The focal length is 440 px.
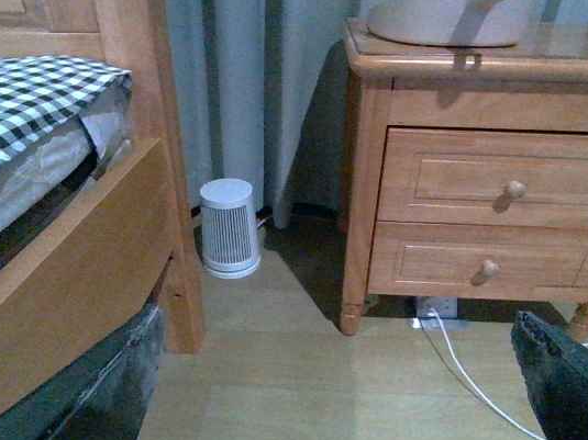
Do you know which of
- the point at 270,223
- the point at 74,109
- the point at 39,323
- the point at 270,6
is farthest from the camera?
the point at 270,223

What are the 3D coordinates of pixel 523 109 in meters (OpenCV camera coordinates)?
(0.303, -0.146, 0.575)

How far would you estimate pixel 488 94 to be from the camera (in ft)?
1.866

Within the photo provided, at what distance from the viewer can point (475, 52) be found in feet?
1.867

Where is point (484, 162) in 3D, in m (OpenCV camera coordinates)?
(0.269, -0.081, 0.617)

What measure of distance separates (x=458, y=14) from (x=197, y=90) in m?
0.590

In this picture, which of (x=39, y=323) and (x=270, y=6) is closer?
(x=39, y=323)

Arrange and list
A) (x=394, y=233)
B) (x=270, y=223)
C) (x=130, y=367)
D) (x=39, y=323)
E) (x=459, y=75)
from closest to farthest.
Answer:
1. (x=130, y=367)
2. (x=39, y=323)
3. (x=459, y=75)
4. (x=394, y=233)
5. (x=270, y=223)

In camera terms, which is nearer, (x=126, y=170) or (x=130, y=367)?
(x=130, y=367)

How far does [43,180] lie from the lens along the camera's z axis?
0.380 m

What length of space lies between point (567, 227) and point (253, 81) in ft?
2.130

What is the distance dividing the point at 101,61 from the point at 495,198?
560 mm

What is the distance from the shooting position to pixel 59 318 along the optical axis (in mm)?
345

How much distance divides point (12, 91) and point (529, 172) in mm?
631

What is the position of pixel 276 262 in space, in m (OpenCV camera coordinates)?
(-0.041, 0.102, 1.044)

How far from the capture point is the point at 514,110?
22.70 inches

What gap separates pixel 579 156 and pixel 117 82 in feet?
2.005

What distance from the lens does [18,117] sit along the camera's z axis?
349mm

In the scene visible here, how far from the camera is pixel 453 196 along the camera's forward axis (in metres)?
0.644

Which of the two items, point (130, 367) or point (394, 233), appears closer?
point (130, 367)

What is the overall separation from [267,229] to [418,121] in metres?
0.649

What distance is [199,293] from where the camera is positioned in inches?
30.32

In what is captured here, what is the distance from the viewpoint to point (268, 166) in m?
1.066
